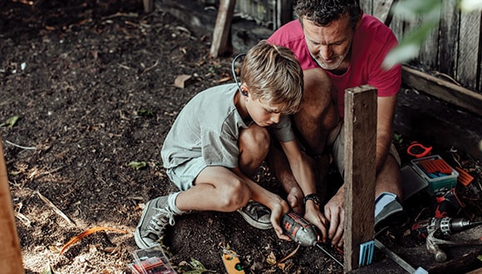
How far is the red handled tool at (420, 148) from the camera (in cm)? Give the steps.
Edges: (407, 146), (429, 154)
Actual size across the line of sight ≈ 13.5 cm
Size in pixels = √((429 − 407)² + (154 − 146)²) = 23 px
Focal length ≈ 600 px
Depth = focal length × actual size / size in pixels = 600 × 13.5 / 23 = 352.2 cm
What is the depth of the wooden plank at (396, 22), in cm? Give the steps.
Edges: (390, 4), (401, 37)
Actual size across the line of sight ≈ 22.7 cm
Size in pixels = √((401 − 390)² + (37 − 4)²) = 35 px
Depth = focal length × actual size / size in pixels = 600 × 22.7 / 35 = 389.1 cm
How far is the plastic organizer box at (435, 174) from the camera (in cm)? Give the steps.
Edges: (411, 161), (455, 186)
Actual size across the line of sight ≈ 27.0 cm
Size in pixels = √((455 − 411)² + (186 − 161)²) = 51 px
Depth = focal length × actual size / size in pixels = 600 × 27.0 / 51 = 317.6 cm
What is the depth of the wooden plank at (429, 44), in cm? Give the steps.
Edges: (437, 23), (435, 68)
Actual size across the line of sight ≈ 28.4 cm
Size in pixels = √((437 − 435)² + (68 − 23)²) = 45 px
Depth = focal length × actual size / size in pixels = 600 × 28.4 / 45 = 378.7 cm
